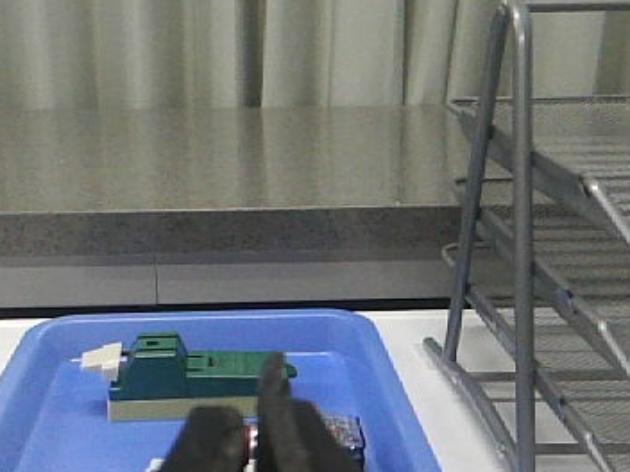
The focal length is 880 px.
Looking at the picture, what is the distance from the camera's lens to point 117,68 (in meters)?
1.256

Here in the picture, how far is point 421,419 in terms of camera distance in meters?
0.590

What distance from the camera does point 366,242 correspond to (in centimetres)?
75.4

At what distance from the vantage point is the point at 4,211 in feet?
2.348

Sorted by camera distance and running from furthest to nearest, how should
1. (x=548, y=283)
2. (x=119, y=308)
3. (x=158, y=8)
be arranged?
(x=158, y=8)
(x=119, y=308)
(x=548, y=283)

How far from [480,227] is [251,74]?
76.5 cm

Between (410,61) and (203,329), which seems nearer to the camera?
(203,329)

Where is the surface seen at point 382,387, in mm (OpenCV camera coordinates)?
(43, 97, 565)

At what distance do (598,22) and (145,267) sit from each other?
0.844 metres

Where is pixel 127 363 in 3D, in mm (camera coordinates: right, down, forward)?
(-121, 83, 558)

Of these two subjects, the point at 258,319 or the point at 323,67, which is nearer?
the point at 258,319

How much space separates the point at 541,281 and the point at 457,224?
285mm

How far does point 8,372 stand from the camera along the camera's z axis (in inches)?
22.55

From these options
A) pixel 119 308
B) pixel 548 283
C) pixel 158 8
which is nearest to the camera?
pixel 548 283

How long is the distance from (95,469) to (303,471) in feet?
1.469

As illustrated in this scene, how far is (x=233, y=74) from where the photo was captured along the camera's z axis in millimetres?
1255

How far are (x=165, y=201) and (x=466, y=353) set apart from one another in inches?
11.17

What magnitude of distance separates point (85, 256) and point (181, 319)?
12.1cm

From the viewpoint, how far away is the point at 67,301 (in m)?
0.743

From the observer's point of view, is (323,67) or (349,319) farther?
(323,67)

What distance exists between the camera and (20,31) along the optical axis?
121.9 centimetres

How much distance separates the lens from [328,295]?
30.31 inches

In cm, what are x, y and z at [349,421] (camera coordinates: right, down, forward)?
(2.1, 11.0, 52.2)
